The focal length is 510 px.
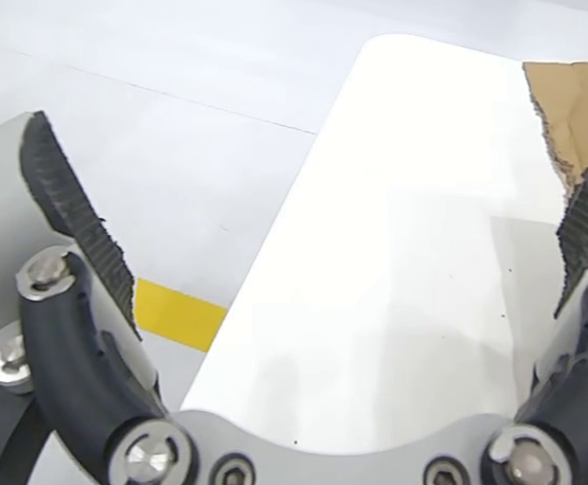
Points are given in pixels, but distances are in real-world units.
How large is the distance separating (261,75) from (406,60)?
124.2 cm

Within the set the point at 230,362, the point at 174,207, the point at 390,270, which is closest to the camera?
the point at 230,362

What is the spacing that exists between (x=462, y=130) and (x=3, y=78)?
1.570 m

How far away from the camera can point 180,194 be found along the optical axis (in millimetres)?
1267

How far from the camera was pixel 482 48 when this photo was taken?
72.10 inches

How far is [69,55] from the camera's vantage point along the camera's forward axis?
1.617 metres

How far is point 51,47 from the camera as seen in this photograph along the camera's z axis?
164.1 centimetres

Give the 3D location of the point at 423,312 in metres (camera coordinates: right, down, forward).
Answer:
(0.070, 0.037, 0.281)

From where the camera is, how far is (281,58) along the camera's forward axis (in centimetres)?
169.2

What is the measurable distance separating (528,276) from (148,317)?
882 millimetres

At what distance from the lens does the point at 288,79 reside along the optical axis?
1.610m

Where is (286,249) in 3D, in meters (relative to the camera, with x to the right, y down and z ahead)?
(-0.004, 0.004, 0.302)

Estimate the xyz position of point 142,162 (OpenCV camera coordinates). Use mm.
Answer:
(-392, -205, 1329)

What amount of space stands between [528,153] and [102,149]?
1.204m

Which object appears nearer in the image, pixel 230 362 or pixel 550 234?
pixel 230 362

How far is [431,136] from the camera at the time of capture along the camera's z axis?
1.248 feet

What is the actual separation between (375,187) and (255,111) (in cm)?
122.2

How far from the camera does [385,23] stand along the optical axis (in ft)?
6.261

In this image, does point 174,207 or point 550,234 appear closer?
point 550,234

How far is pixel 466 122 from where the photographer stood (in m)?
0.397

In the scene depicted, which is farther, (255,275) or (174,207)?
(174,207)

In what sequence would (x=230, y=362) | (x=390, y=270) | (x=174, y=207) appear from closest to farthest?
(x=230, y=362) < (x=390, y=270) < (x=174, y=207)

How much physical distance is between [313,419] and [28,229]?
18.2 centimetres
